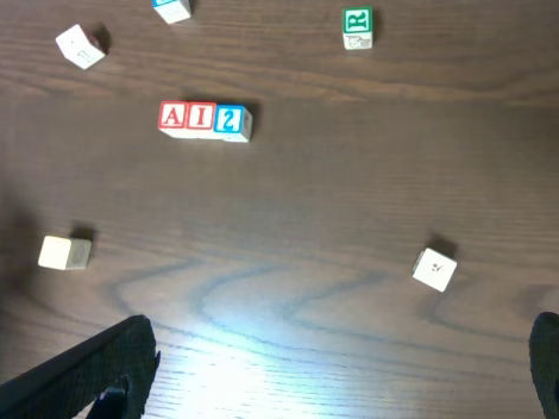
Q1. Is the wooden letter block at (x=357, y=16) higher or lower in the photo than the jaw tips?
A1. higher

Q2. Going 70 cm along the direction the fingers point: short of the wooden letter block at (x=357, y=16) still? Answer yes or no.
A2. no

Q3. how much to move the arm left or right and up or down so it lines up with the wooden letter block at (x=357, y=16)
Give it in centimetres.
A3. right by 1.9 cm / up by 8.2 cm

